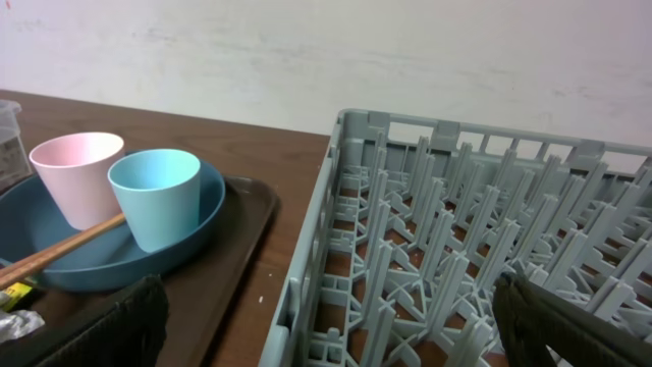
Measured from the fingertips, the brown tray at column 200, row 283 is 24.2 centimetres away.
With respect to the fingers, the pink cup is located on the left.
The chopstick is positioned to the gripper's left.
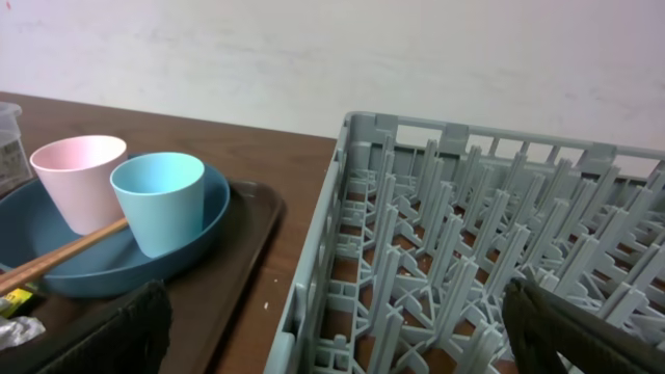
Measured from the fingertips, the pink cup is 29.7 centimetres away.
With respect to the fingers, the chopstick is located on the left.
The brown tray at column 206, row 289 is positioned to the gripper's left.
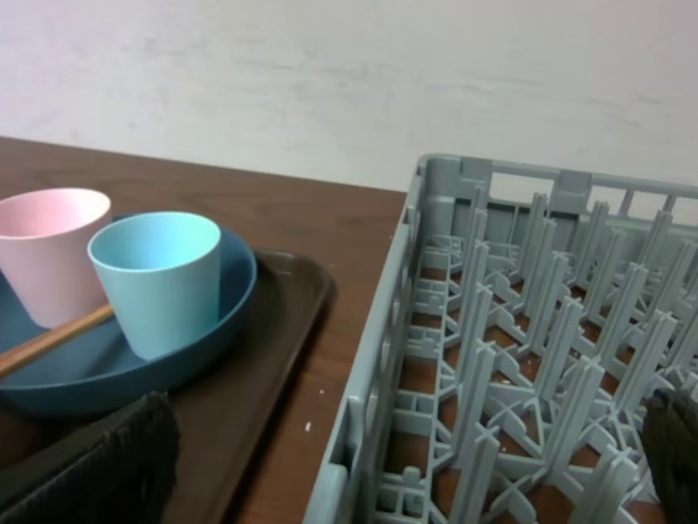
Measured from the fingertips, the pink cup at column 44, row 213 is 35.7 centimetres away.
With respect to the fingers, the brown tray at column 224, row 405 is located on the left.
